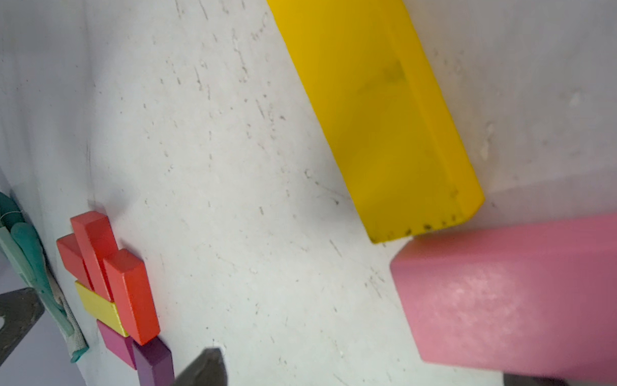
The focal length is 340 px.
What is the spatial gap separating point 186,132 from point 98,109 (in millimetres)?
95

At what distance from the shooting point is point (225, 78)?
0.448ft

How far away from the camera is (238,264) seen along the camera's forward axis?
0.573ft

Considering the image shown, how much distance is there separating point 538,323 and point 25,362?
0.757 m

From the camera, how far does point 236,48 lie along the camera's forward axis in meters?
0.127

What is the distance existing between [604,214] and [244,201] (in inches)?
5.00

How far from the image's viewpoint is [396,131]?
78mm

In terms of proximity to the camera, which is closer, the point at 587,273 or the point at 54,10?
the point at 587,273

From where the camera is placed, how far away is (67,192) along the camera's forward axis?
0.329m

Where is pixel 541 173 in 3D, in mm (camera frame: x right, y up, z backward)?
(54, 4, -72)

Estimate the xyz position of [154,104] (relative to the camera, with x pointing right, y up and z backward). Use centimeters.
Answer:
(-7.4, 4.1, -17.9)

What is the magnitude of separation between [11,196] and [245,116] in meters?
0.513

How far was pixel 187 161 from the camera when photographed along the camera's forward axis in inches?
6.91

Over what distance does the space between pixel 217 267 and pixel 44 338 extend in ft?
1.968

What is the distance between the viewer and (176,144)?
17.8 centimetres

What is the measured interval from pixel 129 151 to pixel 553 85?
0.710ft

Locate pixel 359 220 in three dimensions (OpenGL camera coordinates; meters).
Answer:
(0.018, -0.008, -0.115)

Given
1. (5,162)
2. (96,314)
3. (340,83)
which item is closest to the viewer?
(340,83)

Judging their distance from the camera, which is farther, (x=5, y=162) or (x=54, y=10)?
(x=5, y=162)

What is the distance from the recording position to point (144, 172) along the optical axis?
0.212 metres

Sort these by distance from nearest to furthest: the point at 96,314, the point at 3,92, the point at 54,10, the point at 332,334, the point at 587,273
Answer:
1. the point at 587,273
2. the point at 332,334
3. the point at 54,10
4. the point at 96,314
5. the point at 3,92

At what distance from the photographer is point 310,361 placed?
161 millimetres

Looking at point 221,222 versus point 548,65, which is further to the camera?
point 221,222
